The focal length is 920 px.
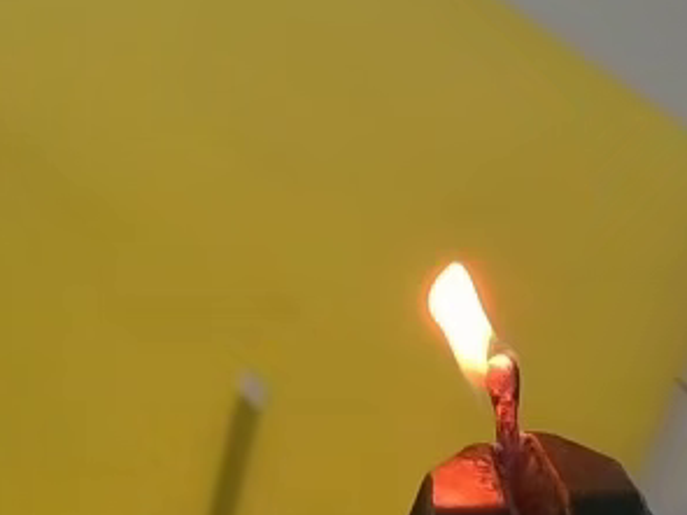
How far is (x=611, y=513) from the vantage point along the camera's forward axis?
71 mm

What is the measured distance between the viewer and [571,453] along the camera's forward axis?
8.2cm

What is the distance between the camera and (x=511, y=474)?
3.37 inches

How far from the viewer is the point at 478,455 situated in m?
0.086

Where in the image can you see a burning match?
(504, 394)
